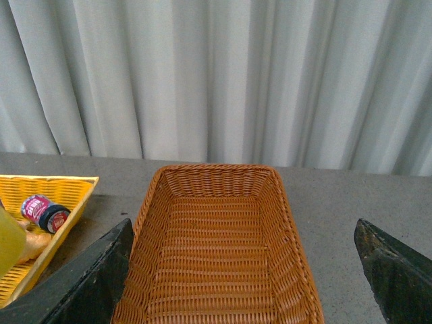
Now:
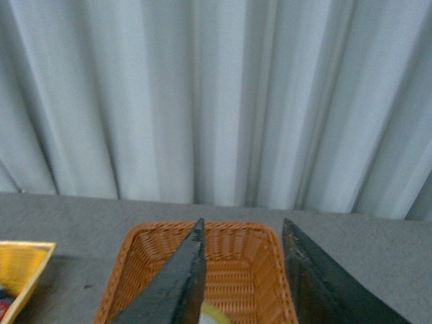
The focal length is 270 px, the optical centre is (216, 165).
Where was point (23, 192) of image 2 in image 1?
[62, 153]
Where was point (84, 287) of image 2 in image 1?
[121, 214]
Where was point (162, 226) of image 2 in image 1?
[183, 167]
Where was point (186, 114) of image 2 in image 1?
[203, 80]
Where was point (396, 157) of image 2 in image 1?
[380, 118]
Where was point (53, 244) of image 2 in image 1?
[97, 178]
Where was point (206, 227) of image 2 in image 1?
[219, 168]
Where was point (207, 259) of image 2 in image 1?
[220, 195]
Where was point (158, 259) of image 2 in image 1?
[179, 195]
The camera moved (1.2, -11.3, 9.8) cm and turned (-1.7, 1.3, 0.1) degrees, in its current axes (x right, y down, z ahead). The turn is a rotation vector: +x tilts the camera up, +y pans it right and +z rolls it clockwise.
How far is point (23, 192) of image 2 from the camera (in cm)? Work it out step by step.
Same point in image 1: (62, 153)
Lens distortion: small
With the camera's turn undone = (62, 153) rotated by (1.7, -1.3, -0.1) degrees = (53, 145)
Shift in y = 145 − 192 = -47 px
Pixels from centre = 145 − 165 = -20 px
Depth = (focal length × move down − pixels from centre × move ahead) / shift = (270 × (-11.3) − (-20) × 9.8) / (-47) = (-3051 − (-196)) / (-47) = -2855 / (-47) = 60.7 cm
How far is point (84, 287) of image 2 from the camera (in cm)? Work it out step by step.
Same point in image 1: (121, 214)
Lens distortion: small
With the camera's turn undone = (121, 214) rotated by (1.7, -1.3, -0.1) degrees = (115, 206)
Shift in y = 206 − 287 = -81 px
Pixels from centre = 206 − 165 = 41 px
Depth = (focal length × move down − pixels from centre × move ahead) / shift = (270 × (-11.3) − 41 × 9.8) / (-81) = (-3051 − 401.8) / (-81) = -3452.8 / (-81) = 42.6 cm
